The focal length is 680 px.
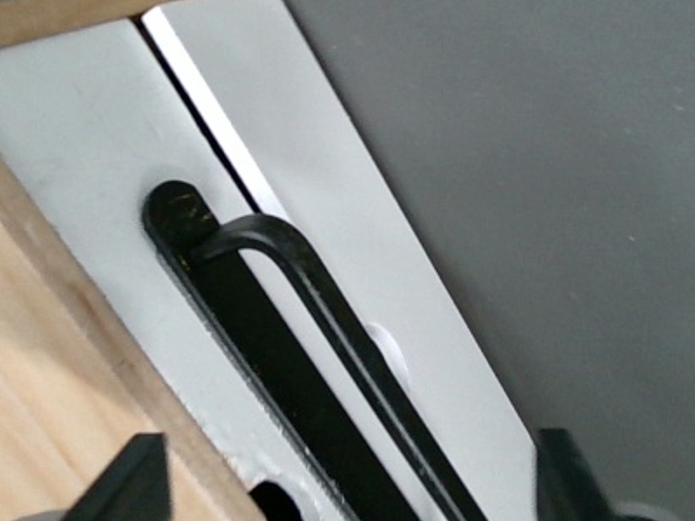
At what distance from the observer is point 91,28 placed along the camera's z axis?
0.700 feet

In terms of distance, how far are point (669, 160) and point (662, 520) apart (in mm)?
229

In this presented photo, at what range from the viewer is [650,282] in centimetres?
34.2

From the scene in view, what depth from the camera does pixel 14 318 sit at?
0.579 feet

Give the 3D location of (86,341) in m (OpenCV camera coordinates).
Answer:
(-0.065, 0.020, 0.173)

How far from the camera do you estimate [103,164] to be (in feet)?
0.652

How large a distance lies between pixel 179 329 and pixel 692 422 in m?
0.305

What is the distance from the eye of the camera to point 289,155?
10.67 inches

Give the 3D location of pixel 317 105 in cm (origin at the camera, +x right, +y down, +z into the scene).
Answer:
(-1.4, -7.2, 31.0)

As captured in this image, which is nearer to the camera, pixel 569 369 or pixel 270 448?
pixel 270 448

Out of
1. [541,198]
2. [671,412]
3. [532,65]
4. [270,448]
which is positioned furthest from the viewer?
[671,412]

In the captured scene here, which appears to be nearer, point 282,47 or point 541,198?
point 282,47

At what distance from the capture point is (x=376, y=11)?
0.322 meters

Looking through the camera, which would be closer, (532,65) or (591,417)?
(532,65)

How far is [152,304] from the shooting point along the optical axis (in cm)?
19.5

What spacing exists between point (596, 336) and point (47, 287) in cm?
28.9

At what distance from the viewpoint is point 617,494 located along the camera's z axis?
0.407m

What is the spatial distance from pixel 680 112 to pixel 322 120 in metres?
0.168

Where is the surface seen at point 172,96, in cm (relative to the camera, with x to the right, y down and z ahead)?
(-6.1, -5.8, 23.7)

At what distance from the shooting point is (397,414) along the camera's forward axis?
219 millimetres

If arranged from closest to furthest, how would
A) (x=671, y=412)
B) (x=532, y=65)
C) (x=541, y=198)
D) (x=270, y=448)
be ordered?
1. (x=270, y=448)
2. (x=532, y=65)
3. (x=541, y=198)
4. (x=671, y=412)

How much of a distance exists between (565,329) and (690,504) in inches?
5.51

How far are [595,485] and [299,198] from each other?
0.551 feet
